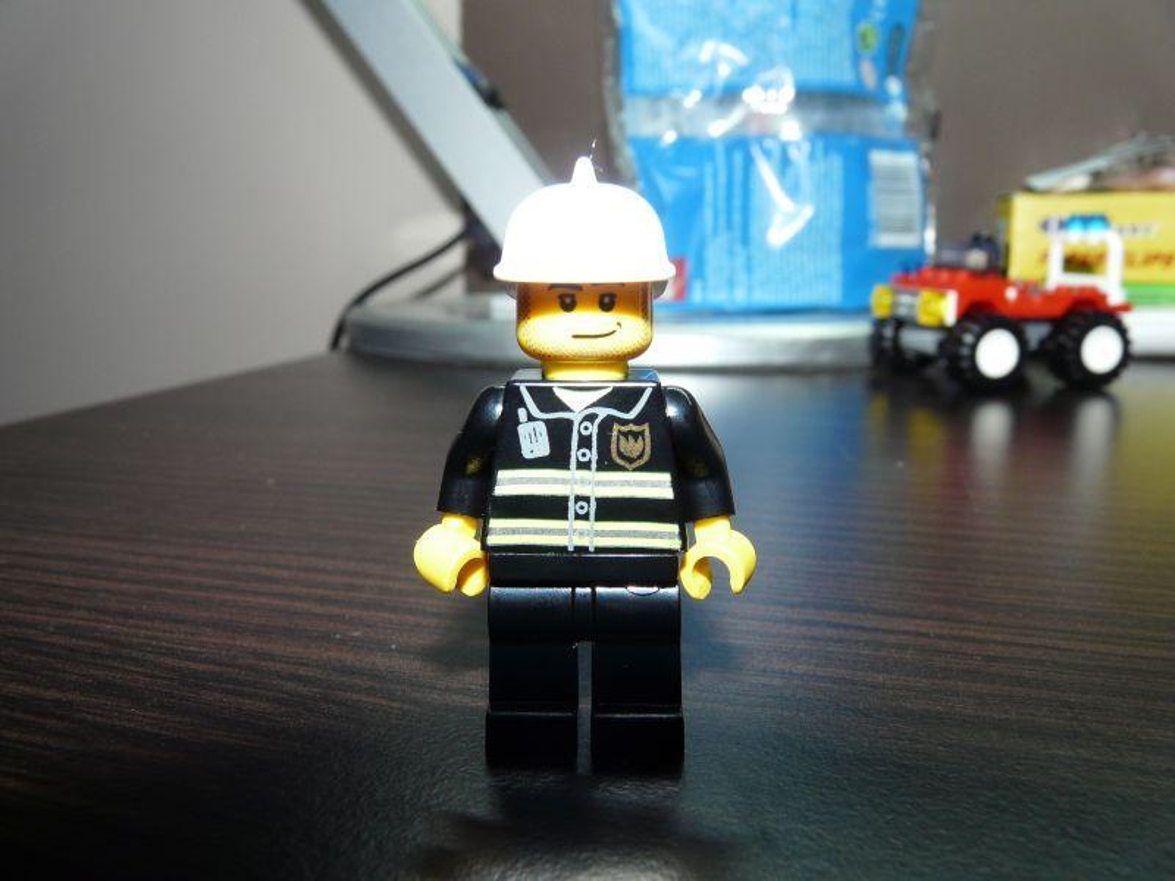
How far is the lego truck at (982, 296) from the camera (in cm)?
29.4
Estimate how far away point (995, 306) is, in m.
0.272
